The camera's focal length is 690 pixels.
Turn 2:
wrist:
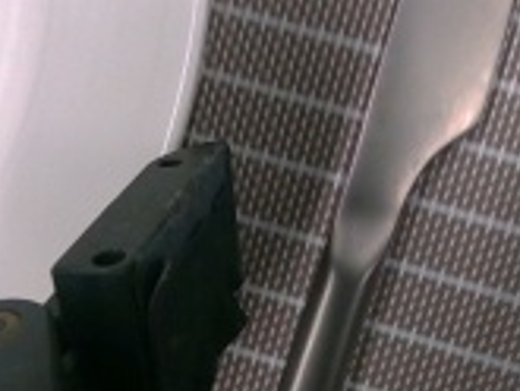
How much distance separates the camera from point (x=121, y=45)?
around 117 millimetres

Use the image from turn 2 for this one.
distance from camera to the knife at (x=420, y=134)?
around 129 millimetres

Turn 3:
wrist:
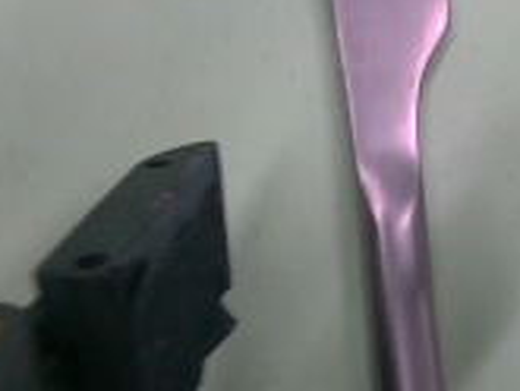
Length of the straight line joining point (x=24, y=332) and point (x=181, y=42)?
around 63 millimetres

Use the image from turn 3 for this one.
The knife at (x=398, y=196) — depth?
around 121 millimetres

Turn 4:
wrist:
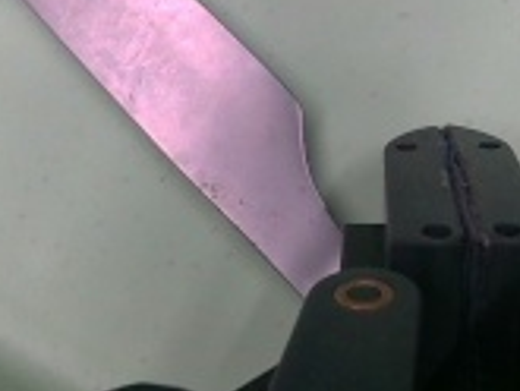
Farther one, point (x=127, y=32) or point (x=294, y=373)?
point (x=127, y=32)

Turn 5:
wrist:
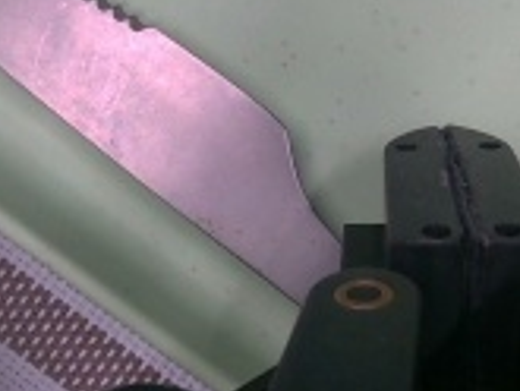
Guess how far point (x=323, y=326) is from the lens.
around 68 millimetres

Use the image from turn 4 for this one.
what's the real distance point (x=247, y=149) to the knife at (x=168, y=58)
around 20 millimetres

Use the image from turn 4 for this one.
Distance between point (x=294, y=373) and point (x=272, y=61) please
around 65 millimetres

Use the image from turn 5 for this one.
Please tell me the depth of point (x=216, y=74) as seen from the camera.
around 116 millimetres

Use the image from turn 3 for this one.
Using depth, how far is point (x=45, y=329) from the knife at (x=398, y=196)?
around 67 millimetres

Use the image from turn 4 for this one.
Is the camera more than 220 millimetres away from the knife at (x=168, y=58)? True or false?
false

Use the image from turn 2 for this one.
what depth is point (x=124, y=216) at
around 86 millimetres

